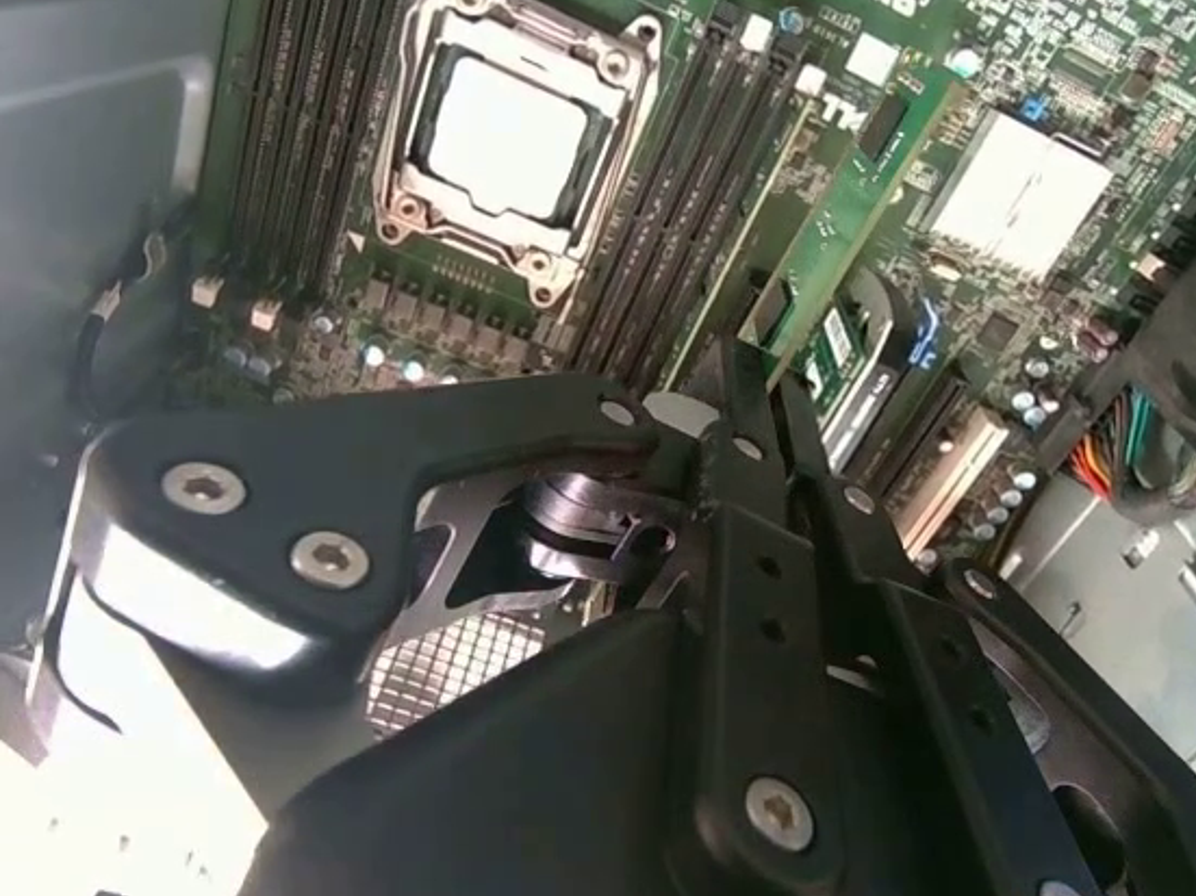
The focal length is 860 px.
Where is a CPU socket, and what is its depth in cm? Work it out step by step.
Location: (517, 118)
Endpoints: (455, 245), (553, 8)
Size in the image = sqrt((553 - 455)^2 + (245 - 8)^2) = 256 px
True size ≈ 8.2 cm
Depth = focal length * true size / size in the image = 860 * 8.2 / 256 = 27.5 cm
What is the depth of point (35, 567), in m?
0.238
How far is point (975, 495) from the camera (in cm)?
34.4
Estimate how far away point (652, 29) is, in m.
0.261
